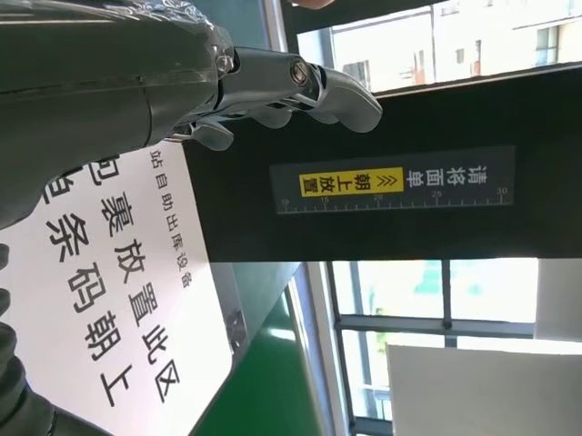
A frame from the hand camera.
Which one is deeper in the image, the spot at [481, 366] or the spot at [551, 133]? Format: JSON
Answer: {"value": "spot at [481, 366]"}
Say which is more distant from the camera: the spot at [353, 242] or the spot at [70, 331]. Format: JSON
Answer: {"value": "spot at [353, 242]"}
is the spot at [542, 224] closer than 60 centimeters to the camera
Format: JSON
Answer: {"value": true}
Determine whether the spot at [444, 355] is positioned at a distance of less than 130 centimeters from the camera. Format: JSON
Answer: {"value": false}
